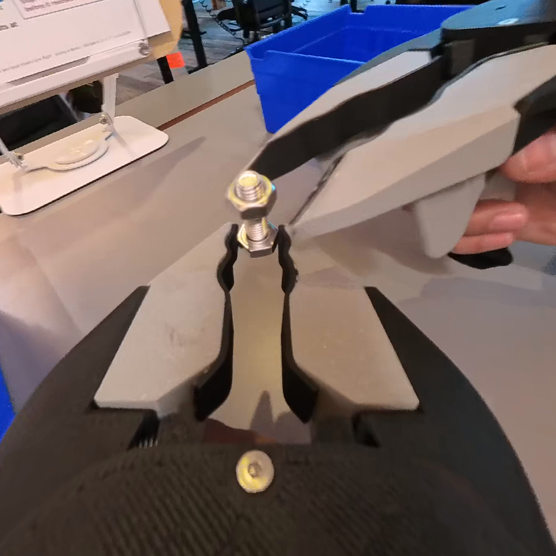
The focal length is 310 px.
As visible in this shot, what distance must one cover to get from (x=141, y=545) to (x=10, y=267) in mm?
346

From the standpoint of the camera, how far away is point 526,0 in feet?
0.413

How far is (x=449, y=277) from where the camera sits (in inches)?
9.56

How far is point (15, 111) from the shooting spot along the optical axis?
1.244m

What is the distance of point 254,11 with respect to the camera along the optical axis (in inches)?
91.22

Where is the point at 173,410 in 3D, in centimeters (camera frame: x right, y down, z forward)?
(-2.2, 2.7, 6.5)

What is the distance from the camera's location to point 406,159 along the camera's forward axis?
85 mm

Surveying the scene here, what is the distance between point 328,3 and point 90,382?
5677 mm

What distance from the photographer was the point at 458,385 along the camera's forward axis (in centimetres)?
7.2

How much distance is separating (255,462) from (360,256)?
0.741ft

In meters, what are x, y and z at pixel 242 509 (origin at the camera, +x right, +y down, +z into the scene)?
(-0.005, 0.034, 0.048)

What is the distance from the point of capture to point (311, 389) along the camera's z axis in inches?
2.80

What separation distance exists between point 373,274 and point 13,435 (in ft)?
0.759

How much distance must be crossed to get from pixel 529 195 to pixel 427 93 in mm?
72

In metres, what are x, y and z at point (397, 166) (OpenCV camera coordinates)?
(0.033, -0.031, 0.085)

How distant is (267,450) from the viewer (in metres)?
0.055

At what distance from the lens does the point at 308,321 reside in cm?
8.4
